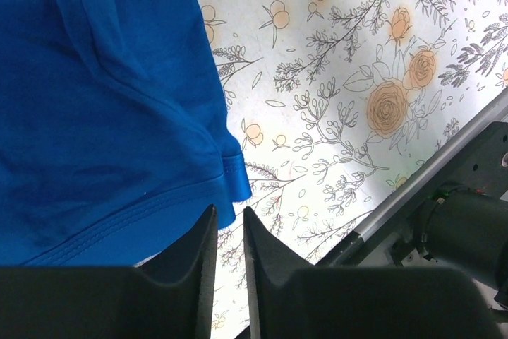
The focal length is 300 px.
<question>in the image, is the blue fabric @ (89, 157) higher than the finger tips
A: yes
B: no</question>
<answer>A</answer>
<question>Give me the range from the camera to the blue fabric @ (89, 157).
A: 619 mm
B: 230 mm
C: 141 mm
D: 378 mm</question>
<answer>C</answer>
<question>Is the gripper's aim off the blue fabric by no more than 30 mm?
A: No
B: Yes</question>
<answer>A</answer>
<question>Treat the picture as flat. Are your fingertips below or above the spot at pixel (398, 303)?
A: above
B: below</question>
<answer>A</answer>
